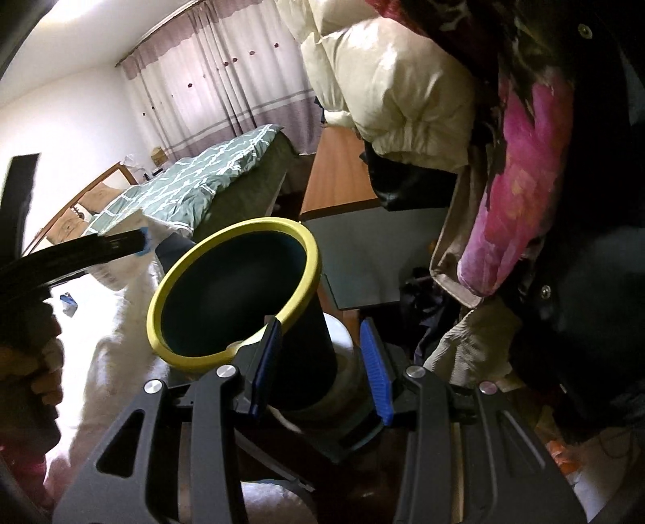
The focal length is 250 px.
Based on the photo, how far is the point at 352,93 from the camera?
0.157 metres

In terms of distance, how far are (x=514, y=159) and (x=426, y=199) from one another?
0.802ft

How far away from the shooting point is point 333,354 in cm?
38.2

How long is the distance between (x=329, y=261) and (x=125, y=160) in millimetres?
3279

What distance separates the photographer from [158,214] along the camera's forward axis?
0.987 metres

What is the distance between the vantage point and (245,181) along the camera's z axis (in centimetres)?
123.9

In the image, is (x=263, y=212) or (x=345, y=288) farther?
(x=263, y=212)

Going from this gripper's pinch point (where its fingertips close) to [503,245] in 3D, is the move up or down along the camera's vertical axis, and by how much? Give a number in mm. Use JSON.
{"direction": "up", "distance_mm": 47}

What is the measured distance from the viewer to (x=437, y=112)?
0.130 m

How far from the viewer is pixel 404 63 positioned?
113mm

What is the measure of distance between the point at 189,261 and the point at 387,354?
335 millimetres

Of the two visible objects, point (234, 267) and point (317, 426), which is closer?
point (234, 267)

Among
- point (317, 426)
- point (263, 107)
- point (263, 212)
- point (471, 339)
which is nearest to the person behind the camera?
point (471, 339)

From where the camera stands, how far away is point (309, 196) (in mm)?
642

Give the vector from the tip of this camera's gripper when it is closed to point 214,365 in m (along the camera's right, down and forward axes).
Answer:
(-0.090, 0.049, 0.054)

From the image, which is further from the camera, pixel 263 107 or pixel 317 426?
pixel 263 107

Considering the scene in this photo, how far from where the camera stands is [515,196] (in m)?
0.098

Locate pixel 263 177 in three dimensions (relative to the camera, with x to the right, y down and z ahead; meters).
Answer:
(-0.348, -0.538, 1.449)

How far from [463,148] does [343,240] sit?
1.565ft

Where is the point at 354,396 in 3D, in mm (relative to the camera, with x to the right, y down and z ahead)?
(68, 260, 434)

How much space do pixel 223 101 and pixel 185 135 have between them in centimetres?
70.9

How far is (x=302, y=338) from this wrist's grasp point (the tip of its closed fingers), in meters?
0.134

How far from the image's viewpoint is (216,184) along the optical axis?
1.012 metres

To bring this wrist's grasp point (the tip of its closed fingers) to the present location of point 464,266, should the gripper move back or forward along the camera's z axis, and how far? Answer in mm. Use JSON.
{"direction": "forward", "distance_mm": 27}

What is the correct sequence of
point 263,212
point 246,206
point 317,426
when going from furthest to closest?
point 263,212 → point 246,206 → point 317,426

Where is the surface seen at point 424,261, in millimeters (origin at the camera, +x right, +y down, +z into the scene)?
(286, -5, 636)

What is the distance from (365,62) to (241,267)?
1.071ft
